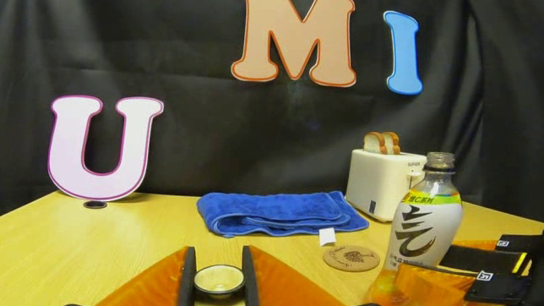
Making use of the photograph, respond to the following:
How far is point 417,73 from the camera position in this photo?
0.874 m

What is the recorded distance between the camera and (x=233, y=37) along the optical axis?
0.664 meters

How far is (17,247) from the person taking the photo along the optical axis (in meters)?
0.244

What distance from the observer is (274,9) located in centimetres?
64.4

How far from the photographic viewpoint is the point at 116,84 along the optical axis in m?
0.641

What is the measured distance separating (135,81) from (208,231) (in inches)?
19.47

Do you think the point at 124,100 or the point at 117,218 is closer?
the point at 117,218

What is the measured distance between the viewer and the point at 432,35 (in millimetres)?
872

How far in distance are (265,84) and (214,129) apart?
0.644 feet

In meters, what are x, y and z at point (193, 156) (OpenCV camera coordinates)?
(-0.217, 0.014, 0.724)

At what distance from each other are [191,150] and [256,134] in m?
0.187

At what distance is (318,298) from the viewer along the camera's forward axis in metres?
0.112

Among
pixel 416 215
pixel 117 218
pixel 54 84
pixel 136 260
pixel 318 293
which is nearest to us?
pixel 318 293

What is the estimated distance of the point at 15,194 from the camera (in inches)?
18.96

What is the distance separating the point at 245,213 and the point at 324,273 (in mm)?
219

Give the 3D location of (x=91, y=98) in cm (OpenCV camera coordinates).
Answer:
(-49.9, -16.7, 61.8)

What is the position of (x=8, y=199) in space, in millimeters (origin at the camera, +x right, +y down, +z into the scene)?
(-705, 174, 467)

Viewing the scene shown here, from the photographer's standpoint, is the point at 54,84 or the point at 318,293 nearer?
the point at 318,293

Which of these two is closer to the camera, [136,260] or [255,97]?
[136,260]

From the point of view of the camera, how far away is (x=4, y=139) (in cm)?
44.9

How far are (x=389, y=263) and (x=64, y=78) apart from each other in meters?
0.869

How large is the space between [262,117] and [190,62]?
260 millimetres

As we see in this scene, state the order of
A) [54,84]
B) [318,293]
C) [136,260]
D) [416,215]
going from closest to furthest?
[318,293]
[416,215]
[136,260]
[54,84]
